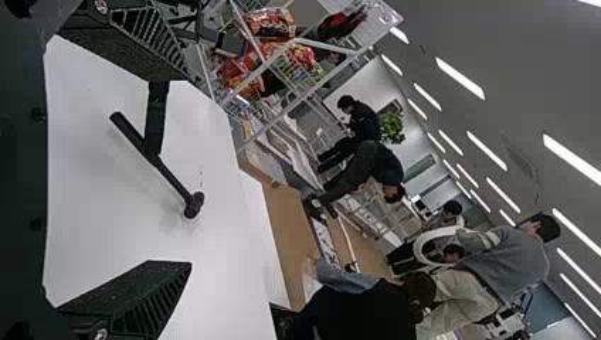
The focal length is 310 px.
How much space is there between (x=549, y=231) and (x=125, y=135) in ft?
9.060

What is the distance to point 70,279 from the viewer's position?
33.8 cm

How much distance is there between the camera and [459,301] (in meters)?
1.950

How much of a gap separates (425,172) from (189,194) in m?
7.374

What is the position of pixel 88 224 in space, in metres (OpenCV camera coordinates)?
(-0.282, 0.073, 0.397)

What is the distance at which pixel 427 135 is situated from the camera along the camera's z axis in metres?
7.110

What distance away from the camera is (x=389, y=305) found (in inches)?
48.77

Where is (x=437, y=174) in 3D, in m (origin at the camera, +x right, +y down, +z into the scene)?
(3.136, 0.151, 7.303)

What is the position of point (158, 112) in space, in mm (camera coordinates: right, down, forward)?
(-242, -92, 504)

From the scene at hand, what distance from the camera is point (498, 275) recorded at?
2.023m

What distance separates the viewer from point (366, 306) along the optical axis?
123.7 cm

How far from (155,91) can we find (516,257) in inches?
92.59

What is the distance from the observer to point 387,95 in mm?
6869

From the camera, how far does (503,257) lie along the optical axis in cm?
205.1

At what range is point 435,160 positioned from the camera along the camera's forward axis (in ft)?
23.806
